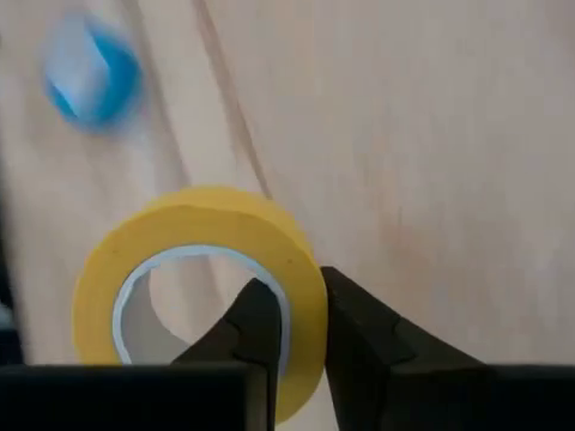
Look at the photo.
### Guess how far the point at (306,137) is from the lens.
Roughly 0.209 metres

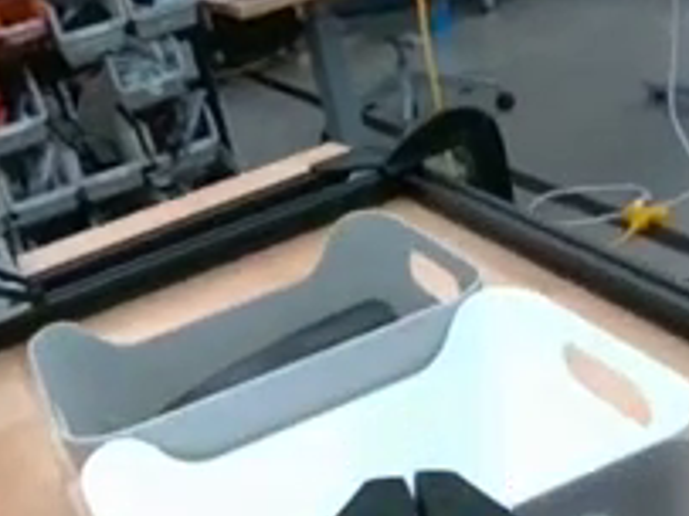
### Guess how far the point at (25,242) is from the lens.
Roughly 2.350 metres

